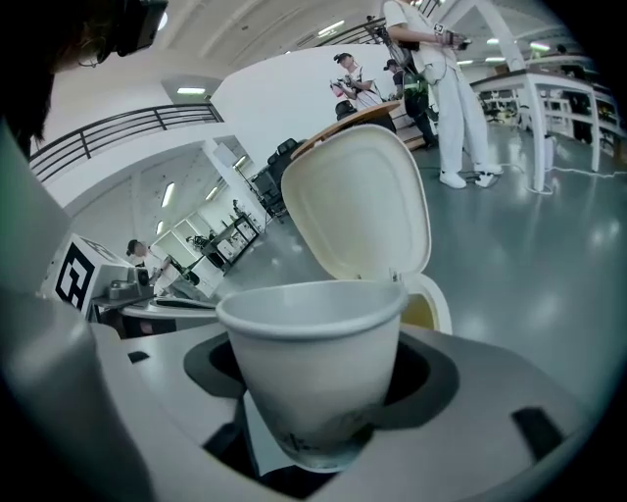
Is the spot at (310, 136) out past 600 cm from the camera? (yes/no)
No.
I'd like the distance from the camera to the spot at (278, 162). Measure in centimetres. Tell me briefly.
The camera sees the spot at (278, 162) at a depth of 228.1 cm.
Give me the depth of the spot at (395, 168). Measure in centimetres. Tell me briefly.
The distance from the camera to the spot at (395, 168) is 14.0 cm.
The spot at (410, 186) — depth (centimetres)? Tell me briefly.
Measured from the camera, the spot at (410, 186) is 14.4 cm away.
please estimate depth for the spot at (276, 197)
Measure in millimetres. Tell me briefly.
The spot at (276, 197) has a depth from the camera of 2375 mm.
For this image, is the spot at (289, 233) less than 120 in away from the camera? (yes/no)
Yes.
